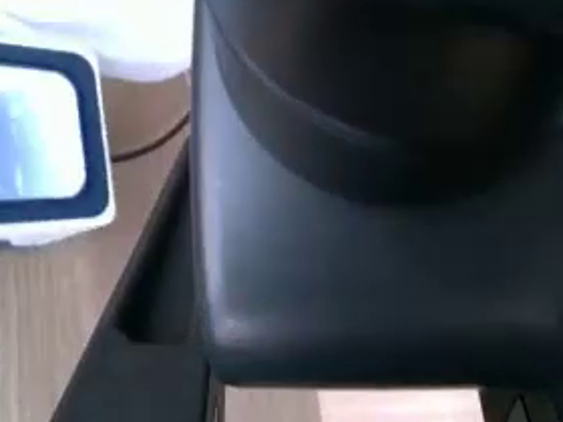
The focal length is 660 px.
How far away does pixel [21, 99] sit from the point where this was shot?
About 0.310 metres.
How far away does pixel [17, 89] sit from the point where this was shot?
About 0.308 metres.
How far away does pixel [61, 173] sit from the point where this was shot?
About 0.322 metres.
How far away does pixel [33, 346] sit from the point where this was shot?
About 0.369 metres.
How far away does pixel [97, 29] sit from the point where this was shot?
About 0.343 metres.
